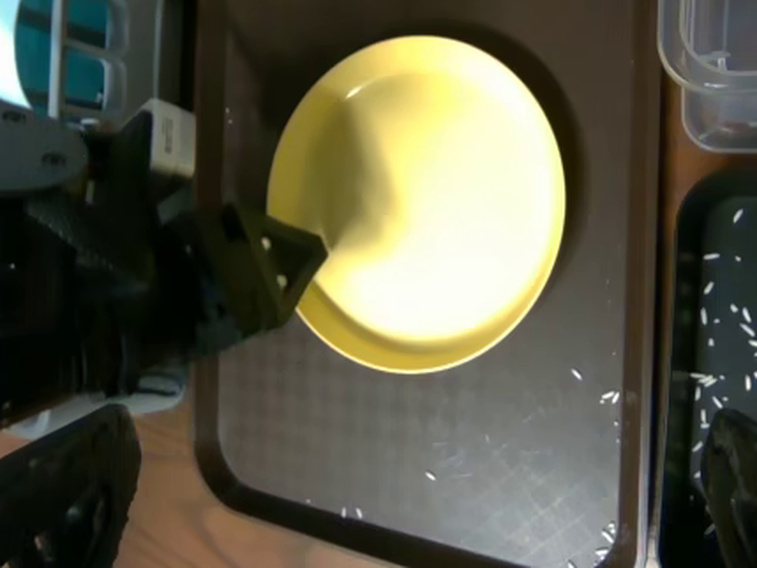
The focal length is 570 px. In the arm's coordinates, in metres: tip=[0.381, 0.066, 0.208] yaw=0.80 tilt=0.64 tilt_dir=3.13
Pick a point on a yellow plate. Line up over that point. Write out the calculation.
Yellow plate: at (415, 173)
Spot straight below the gripper: (609, 325)
Error right in the picture ≈ -0.106 m
Error up in the picture ≈ 0.082 m
Picture right, in the arm's axes = (cos(yaw), sin(yaw)) = (cos(0.80), sin(0.80)) = (0.697, 0.717)
Picture up, in the arm's axes = (-sin(yaw), cos(yaw)) = (-0.717, 0.697)
Move = error right × picture right + error up × picture up = -0.106 × (0.697, 0.717) + 0.082 × (-0.717, 0.697) = (-0.133, -0.019) m
Goal = tip + move = (0.381, 0.066) + (-0.133, -0.019) = (0.248, 0.047) m
Distance to move = √((-0.133)² + (-0.019)²) = 0.134 m
Lined up before moving (within 0.02 m)? 0.134 ≥ 0.02, so no
